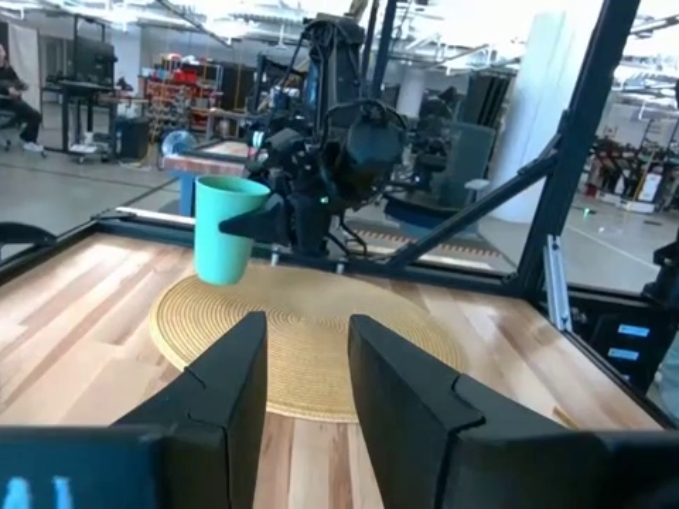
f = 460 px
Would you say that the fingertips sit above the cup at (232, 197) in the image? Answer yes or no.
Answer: No.
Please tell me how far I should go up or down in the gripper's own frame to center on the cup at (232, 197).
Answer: 6.0 cm down.
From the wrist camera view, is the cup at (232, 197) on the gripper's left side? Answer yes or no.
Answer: Yes.
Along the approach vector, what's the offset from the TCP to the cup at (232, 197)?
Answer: Roughly 44.0 cm.
